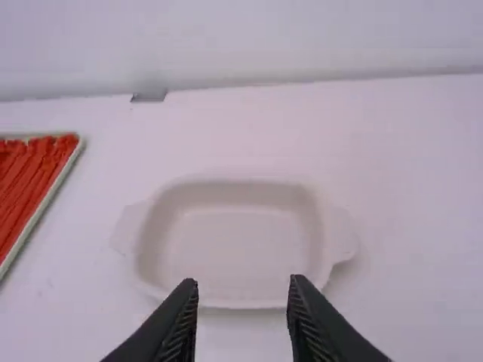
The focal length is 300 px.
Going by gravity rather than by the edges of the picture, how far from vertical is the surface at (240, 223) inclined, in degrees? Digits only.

89

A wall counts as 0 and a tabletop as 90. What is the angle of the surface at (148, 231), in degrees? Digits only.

15

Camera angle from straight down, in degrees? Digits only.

42

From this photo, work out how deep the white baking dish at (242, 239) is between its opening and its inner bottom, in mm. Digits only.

40

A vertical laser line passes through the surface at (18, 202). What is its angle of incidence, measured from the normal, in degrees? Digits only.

1

